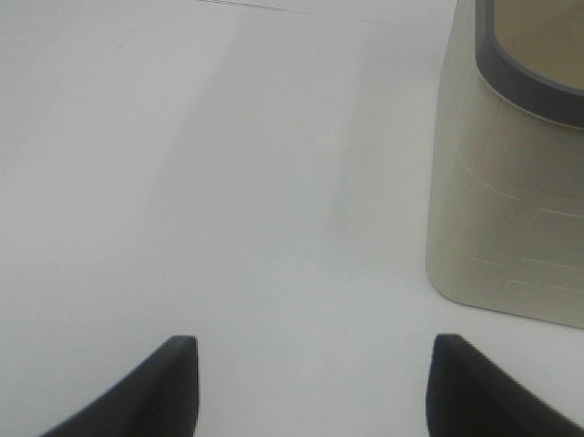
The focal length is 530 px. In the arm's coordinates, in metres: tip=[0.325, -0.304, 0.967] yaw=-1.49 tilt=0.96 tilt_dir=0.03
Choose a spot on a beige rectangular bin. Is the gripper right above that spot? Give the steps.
Beige rectangular bin: pixel (536, 233)
Going straight down, the gripper lands: below the image
Error right in the image ≈ 0.147 m
Error up in the image ≈ 0.136 m
Image right, in the arm's axes = (cos(yaw), sin(yaw)) = (cos(-1.49), sin(-1.49)) = (0.081, -0.997)
Image up, in the arm's axes = (-sin(yaw), cos(yaw)) = (0.997, 0.081)
Move = error right × image right + error up × image up = 0.147 × (0.081, -0.997) + 0.136 × (0.997, 0.081) = (0.147, -0.136) m
Goal = tip + move = (0.325, -0.304) + (0.147, -0.136) = (0.472, -0.440) m
Length of the move = √(0.147² + (-0.136)²) = 0.200 m
Lined up (within 0.02 m)? 0.200 ≥ 0.02, so no
